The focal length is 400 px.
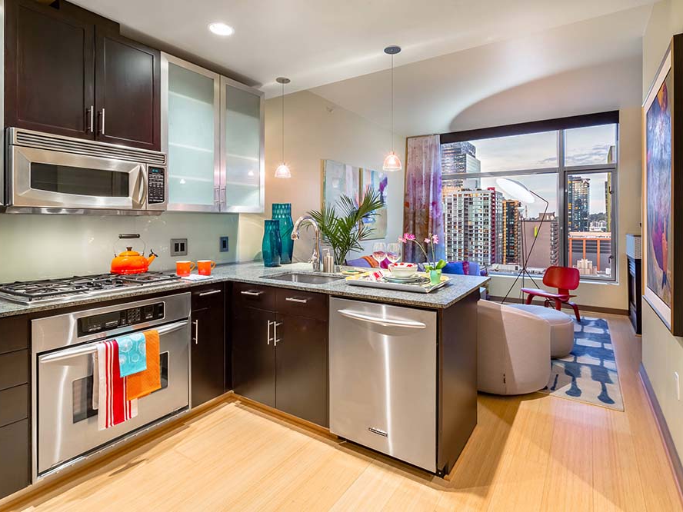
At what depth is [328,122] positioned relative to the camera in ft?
15.7

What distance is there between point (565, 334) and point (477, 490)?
2279 mm

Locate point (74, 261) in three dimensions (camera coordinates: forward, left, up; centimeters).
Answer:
(251, 166, -4)

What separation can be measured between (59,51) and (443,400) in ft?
8.81

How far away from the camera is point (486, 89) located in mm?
4717

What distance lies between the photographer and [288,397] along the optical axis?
2427 millimetres

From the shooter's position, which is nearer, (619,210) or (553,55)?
(553,55)

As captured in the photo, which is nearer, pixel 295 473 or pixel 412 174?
pixel 295 473

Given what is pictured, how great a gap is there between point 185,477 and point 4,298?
4.07 feet

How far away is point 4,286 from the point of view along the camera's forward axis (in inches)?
82.9

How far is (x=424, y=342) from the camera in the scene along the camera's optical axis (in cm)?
186

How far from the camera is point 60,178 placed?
2.17m

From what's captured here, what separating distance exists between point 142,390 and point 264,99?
8.18 ft

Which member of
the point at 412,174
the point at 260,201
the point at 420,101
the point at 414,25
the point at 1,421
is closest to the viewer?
the point at 1,421

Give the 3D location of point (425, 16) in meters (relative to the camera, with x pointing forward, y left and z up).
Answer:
(2.39, -0.51, 1.45)

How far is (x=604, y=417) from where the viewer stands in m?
2.49

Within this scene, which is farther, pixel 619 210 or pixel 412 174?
pixel 412 174

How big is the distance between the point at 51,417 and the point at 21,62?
68.5 inches

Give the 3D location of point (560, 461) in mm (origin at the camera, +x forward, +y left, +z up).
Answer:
(2042, -1140, -1071)

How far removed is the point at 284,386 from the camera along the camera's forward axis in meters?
2.44

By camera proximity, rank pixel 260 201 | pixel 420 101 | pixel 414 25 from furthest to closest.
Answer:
1. pixel 420 101
2. pixel 260 201
3. pixel 414 25

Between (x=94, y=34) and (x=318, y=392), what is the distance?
2.43 m

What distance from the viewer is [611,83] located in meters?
4.56
